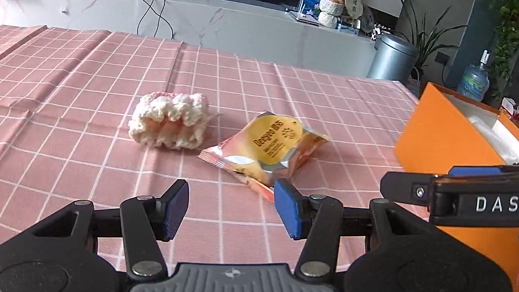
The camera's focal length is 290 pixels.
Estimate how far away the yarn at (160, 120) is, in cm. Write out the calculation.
Real span: about 8.0 cm
Endpoints: (130, 119), (209, 122)
Span in pixels = sqrt((209 - 130)^2 + (122 - 119)^2) = 79 px
Depth = focal length * real span / span in pixels = 290 * 8.0 / 79 = 29.4 cm
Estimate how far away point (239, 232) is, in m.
0.222
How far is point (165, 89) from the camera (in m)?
0.388
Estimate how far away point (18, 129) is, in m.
0.256
